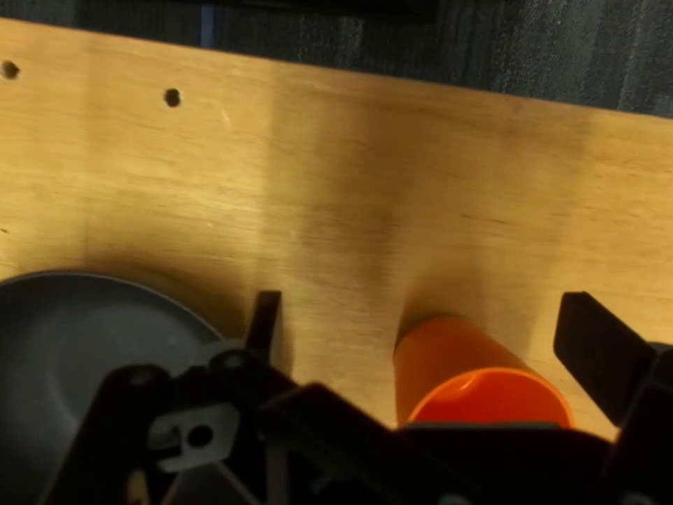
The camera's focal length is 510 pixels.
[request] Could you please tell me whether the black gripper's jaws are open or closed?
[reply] The gripper's jaws are open.
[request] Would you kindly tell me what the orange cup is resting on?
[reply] The orange cup is resting on a wooden surface.
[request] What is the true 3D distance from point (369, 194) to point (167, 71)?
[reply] About 12.4 cm.
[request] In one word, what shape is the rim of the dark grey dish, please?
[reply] Round
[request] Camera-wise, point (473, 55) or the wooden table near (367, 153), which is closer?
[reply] The closer one is the wooden table near (367, 153).
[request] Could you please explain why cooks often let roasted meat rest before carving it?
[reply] Resting helps the meat keep more of its juices when it is carved.
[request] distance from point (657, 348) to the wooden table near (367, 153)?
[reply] Straight line: 18.1 cm.
